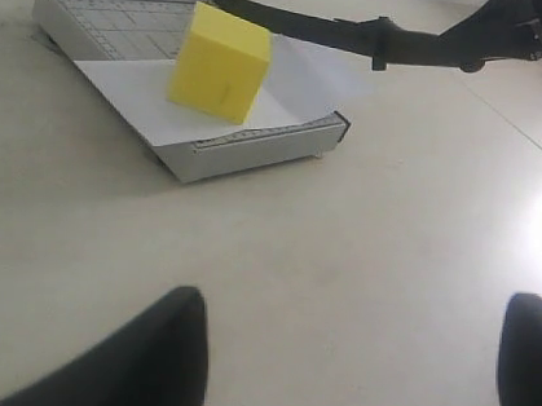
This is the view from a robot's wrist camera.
gap fingertips the bright yellow matte cube (cm) = 37
